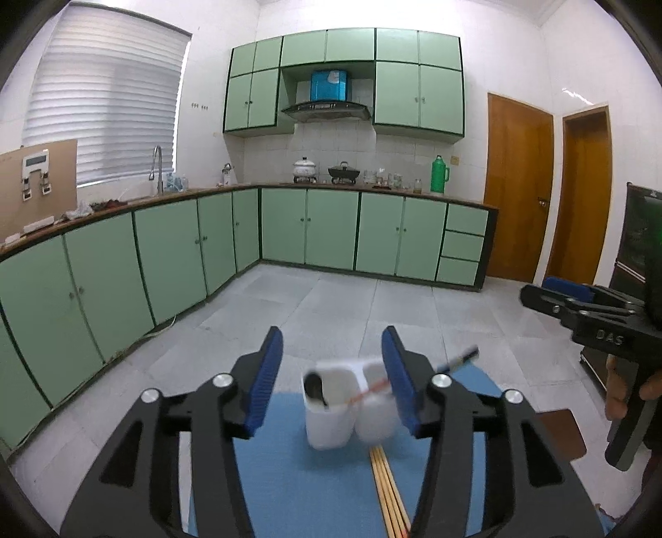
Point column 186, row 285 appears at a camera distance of 57.5 inches.
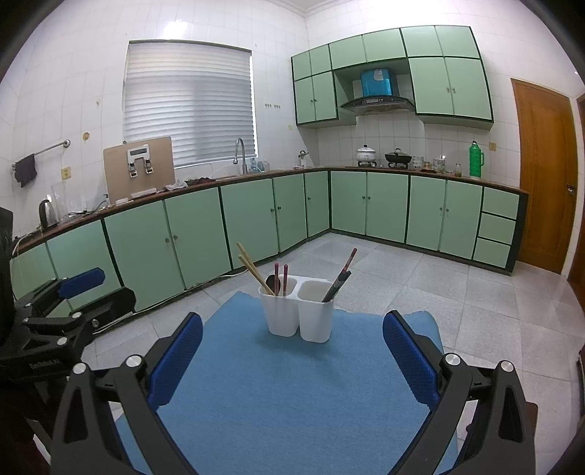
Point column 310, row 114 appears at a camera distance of 96.7 inches.
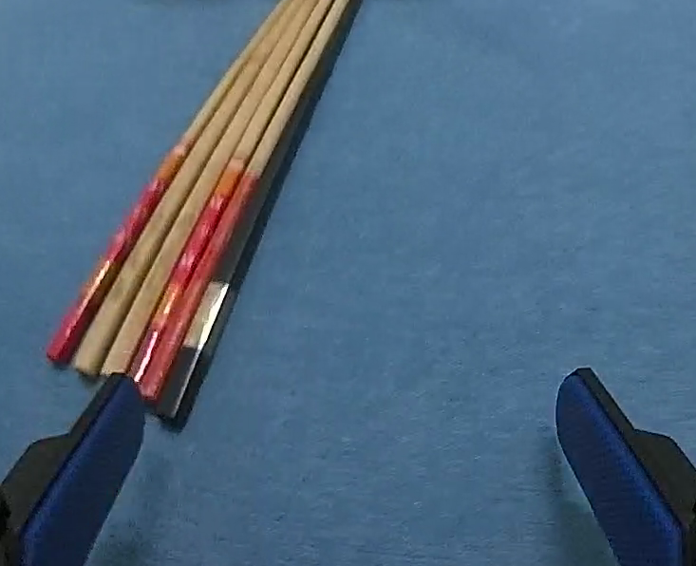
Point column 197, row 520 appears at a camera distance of 4.8 inches.
